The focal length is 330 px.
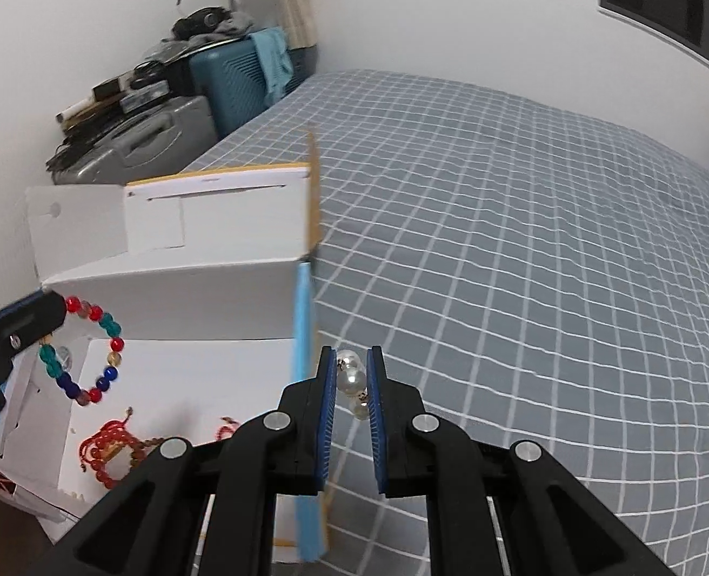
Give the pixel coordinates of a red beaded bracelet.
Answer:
[108, 450]

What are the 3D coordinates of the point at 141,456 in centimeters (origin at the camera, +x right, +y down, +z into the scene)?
(-21.9, 17.6, 25.9)

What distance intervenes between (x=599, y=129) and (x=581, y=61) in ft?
0.756

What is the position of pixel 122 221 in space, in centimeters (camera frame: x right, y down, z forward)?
(-39.2, -10.8, 45.6)

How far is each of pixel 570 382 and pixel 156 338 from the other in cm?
48.7

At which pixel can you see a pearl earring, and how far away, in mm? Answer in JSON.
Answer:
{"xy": [354, 383], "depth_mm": 115}

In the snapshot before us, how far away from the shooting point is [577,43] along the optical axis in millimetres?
624

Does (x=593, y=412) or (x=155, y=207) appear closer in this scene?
(x=593, y=412)

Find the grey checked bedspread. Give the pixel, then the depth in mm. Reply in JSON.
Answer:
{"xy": [535, 275], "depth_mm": 423}

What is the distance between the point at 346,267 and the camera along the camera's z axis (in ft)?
1.454

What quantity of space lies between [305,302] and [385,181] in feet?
1.386

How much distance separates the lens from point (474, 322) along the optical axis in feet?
1.219

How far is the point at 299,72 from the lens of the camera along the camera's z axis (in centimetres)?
100.9

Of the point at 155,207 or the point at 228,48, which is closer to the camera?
the point at 155,207

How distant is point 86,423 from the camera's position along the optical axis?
0.277 m

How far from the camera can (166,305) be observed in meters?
0.306

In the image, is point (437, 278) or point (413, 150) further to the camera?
point (413, 150)

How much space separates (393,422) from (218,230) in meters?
0.475

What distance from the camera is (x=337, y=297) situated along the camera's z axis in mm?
402

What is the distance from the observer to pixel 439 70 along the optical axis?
2.958 ft
